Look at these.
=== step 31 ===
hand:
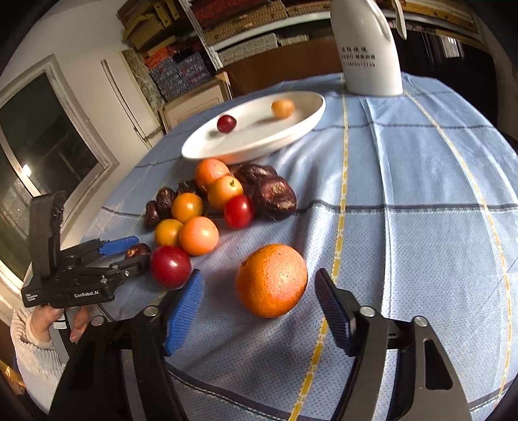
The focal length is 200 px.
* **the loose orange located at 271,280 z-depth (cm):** 10.3
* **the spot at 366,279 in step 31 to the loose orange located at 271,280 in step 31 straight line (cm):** 6.6
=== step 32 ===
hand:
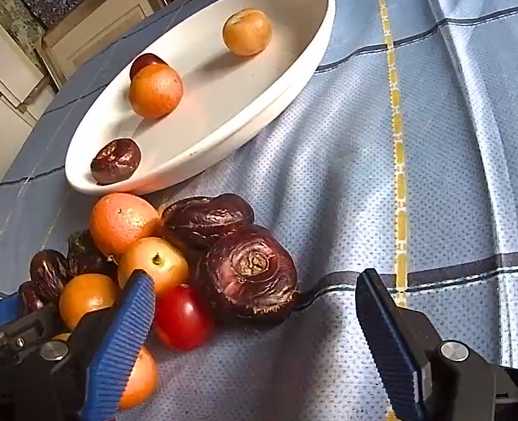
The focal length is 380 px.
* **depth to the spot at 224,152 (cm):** 20.7
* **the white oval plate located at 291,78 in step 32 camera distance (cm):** 19.1
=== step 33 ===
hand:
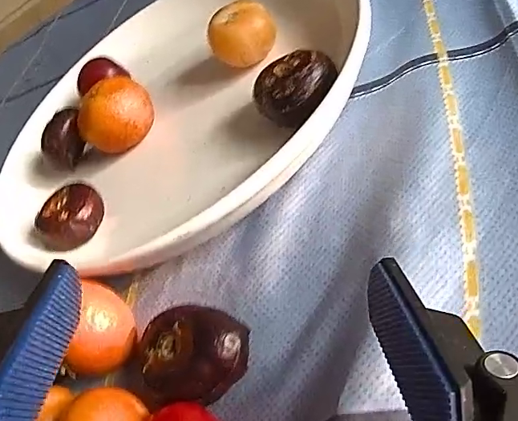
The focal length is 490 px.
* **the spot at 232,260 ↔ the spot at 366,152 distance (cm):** 7.4
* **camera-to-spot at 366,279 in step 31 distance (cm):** 11.5
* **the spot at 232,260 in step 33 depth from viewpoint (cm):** 21.2
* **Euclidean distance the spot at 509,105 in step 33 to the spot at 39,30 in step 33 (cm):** 65.8
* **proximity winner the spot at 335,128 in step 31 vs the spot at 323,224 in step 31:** spot at 323,224 in step 31
